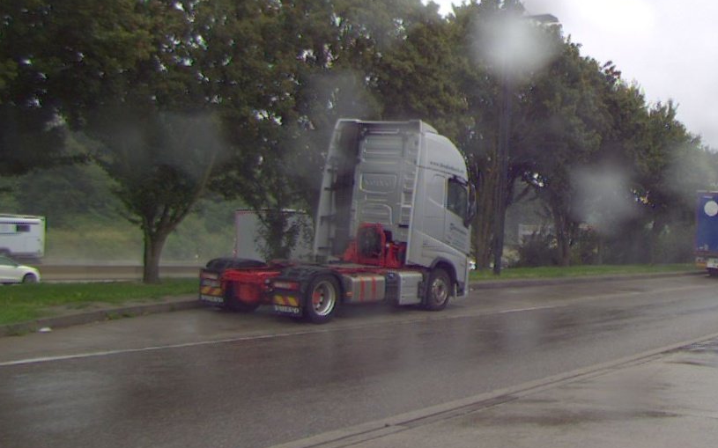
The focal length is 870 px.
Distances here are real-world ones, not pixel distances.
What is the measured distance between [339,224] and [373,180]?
1280 mm

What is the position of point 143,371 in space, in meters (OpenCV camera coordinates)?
(-2.20, 1.50, 9.68)

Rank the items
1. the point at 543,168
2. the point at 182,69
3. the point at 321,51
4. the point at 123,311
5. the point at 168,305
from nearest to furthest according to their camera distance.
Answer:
the point at 123,311 → the point at 168,305 → the point at 182,69 → the point at 321,51 → the point at 543,168

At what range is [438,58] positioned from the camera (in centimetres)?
2557

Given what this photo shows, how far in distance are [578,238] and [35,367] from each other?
40212 mm

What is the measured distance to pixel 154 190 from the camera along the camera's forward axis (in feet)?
67.0

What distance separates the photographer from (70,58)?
58.5 feet

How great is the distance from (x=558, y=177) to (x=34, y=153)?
2059cm

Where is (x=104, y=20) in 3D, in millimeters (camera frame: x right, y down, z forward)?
(-4212, -3322, 16030)

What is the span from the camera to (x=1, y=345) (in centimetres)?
1175

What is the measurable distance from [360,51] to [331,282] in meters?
7.46

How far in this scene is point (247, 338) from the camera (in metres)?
16.0

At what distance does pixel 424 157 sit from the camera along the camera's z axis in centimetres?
1855

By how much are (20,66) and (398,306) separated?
824 cm

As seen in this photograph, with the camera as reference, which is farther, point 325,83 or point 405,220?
point 325,83

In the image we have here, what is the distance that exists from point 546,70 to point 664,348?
68.2 ft

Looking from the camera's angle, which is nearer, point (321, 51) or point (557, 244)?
point (321, 51)

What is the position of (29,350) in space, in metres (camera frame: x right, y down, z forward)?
(-3.90, 1.49, 11.47)

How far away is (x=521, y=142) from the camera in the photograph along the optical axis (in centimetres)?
3141

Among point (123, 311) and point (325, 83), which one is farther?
point (325, 83)

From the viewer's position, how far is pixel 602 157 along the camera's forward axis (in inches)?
1480

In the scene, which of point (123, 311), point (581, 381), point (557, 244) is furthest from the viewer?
point (557, 244)

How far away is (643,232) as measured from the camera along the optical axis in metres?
54.8
